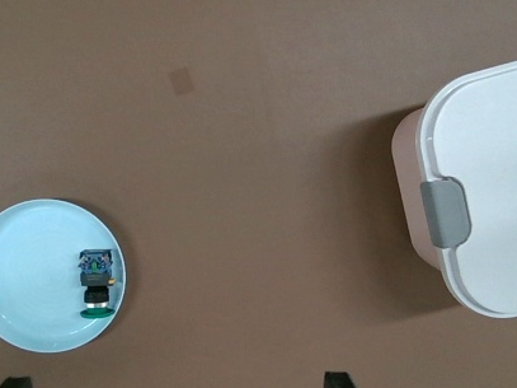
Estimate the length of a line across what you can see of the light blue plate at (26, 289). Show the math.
True size ≈ 18.1 cm
Opposite edges: (47, 200), (47, 351)
Size in the image = 351 - 200 = 151 px
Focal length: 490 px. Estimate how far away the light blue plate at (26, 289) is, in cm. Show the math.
Distance from the camera = focal length · true size / size in the image = 490 · 18.1 / 151 = 58.7 cm
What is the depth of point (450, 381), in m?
0.628
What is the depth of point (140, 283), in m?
0.605
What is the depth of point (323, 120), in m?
0.600
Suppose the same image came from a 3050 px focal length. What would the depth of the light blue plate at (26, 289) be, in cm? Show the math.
Distance from the camera = focal length · true size / size in the image = 3050 · 18.1 / 151 = 365.6 cm
